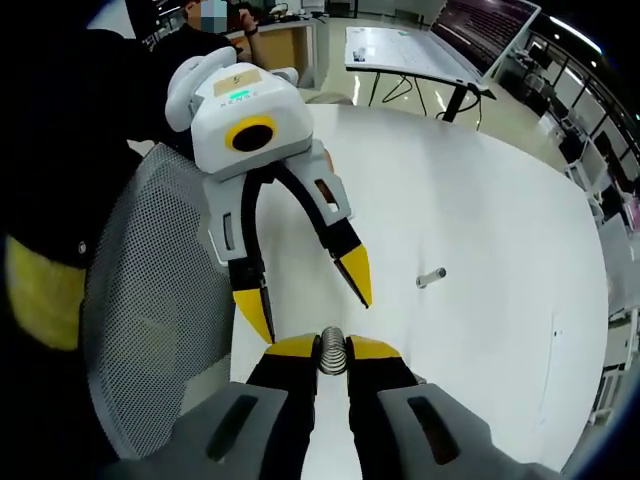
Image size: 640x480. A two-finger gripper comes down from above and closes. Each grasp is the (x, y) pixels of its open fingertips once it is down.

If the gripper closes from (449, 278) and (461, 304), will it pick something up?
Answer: No

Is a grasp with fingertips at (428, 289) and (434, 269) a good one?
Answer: Yes

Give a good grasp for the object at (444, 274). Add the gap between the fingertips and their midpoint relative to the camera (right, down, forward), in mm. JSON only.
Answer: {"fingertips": [[423, 264], [437, 291]], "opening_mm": 37, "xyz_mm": [122, 41, 231]}

